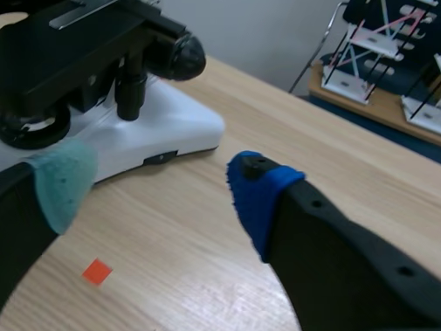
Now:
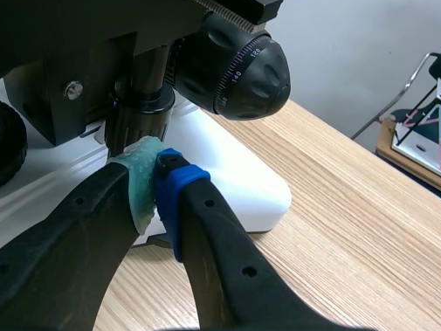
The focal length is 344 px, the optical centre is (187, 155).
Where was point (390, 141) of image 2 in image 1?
[320, 82]
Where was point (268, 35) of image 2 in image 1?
[189, 33]
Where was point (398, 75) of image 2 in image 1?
[322, 24]
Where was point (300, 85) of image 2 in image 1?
[242, 45]
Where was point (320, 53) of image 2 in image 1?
[254, 14]
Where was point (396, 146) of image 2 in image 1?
[324, 85]
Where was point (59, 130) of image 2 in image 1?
[85, 104]
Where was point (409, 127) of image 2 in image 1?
[332, 68]
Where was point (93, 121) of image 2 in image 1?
[100, 96]
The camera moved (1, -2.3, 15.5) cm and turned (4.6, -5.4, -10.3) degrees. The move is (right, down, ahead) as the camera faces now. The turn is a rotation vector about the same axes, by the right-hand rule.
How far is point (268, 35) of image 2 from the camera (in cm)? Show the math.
Match in image 1: (189, 33)
Lens distortion: small
Corrected for the turn = (189, 33) rotated by (-4.6, 5.4, 10.3) degrees = (240, 67)
Parallax in y = 67 - 35 = 32 px
Pixels from centre = 67 - 155 = -88 px
Depth = (focal length · move down - pixels from centre · move ahead) / parallax = (344 · (-2.3) - (-88) · 15.5) / 32 = (-791.2 - (-1364)) / 32 = 572.8 / 32 = 17.9 cm
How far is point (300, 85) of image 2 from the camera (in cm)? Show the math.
Match in image 1: (242, 45)
Lens distortion: small
Corrected for the turn = (242, 45) rotated by (-4.6, 5.4, 10.3) degrees = (291, 87)
Parallax in x = 291 - 300 = -9 px, too small to triangulate
Depth by eye ≈ 122.4 cm
